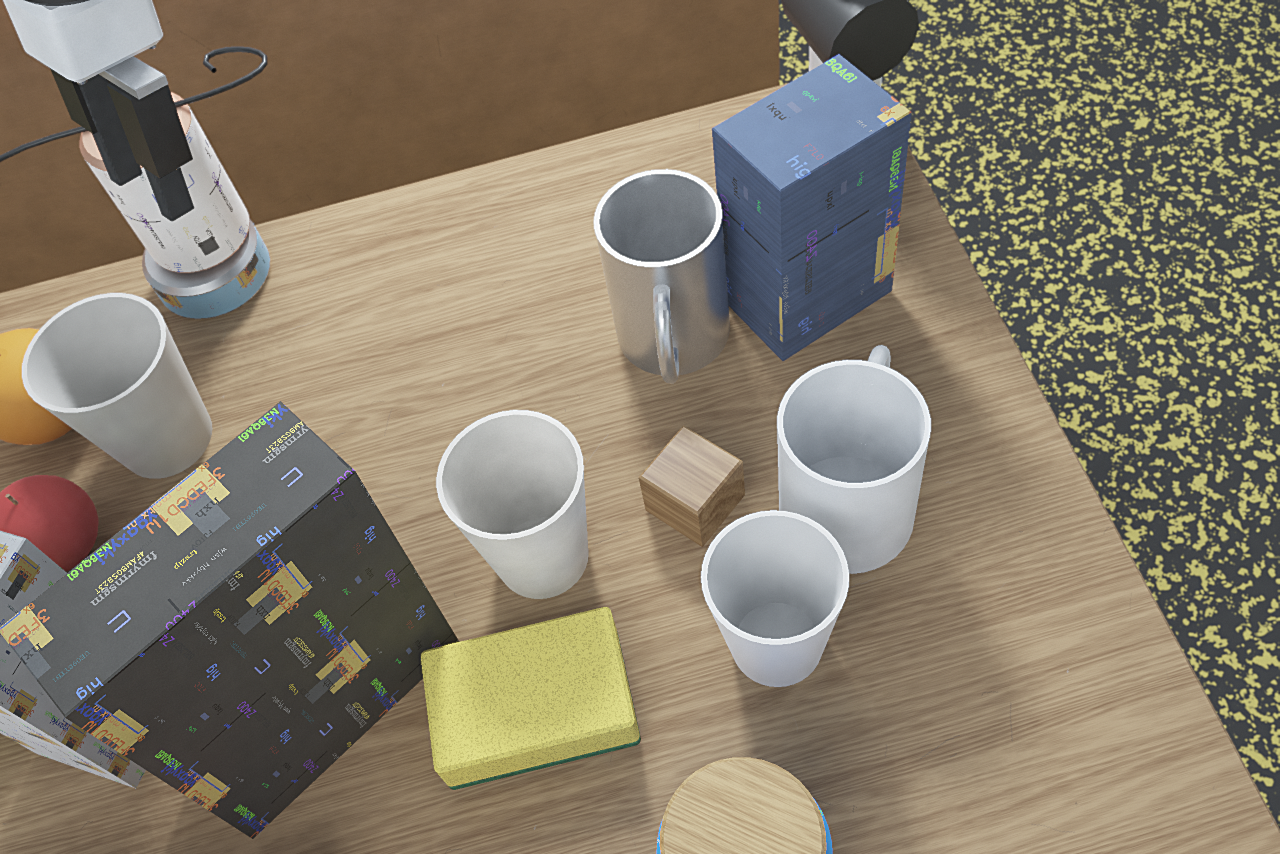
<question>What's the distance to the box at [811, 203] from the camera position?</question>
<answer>about 69.8 centimetres</answer>
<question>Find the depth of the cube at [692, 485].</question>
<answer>about 71.6 centimetres</answer>
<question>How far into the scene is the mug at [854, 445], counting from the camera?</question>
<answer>about 74.9 centimetres</answer>
